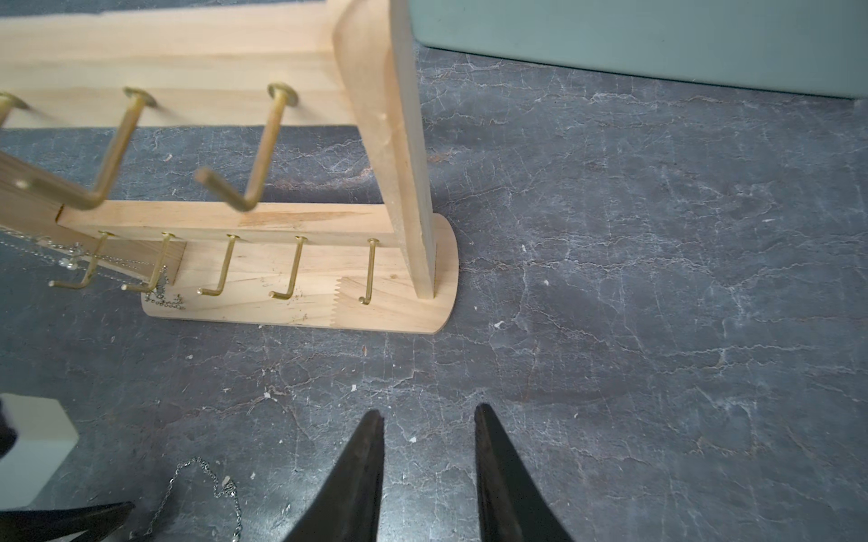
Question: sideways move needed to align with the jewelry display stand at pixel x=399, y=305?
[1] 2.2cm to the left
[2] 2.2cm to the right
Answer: [1] 2.2cm to the left

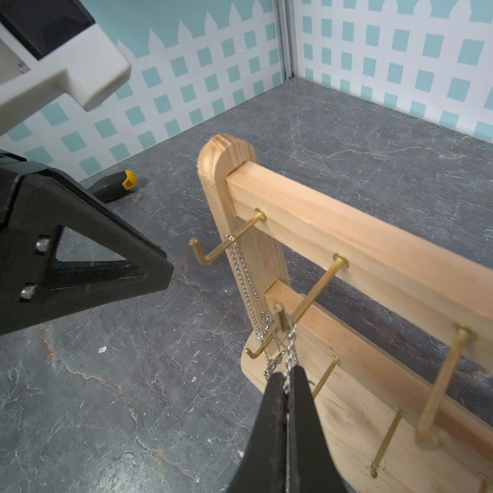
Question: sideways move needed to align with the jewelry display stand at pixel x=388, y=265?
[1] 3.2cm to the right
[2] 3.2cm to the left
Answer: [1] 3.2cm to the right

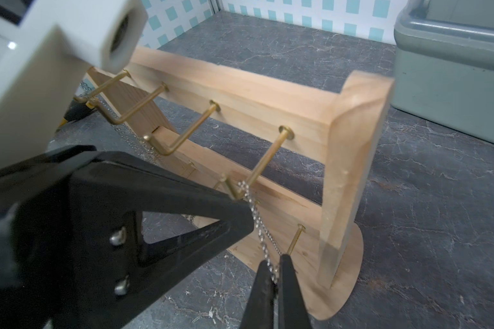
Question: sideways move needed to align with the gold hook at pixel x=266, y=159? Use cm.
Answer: 0.3cm to the left

